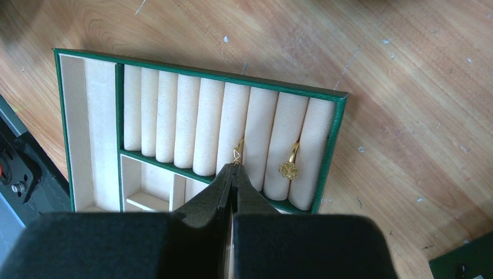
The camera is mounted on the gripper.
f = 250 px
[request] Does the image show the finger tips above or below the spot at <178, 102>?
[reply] In the image, the finger tips are below the spot at <178, 102>.
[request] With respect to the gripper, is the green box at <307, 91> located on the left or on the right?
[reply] The answer is right.
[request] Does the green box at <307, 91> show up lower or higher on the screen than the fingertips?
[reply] In the shot, the green box at <307, 91> appears higher than the fingertips.
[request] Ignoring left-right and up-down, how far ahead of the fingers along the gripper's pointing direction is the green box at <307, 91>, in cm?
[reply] About 1.5 cm along the axis.
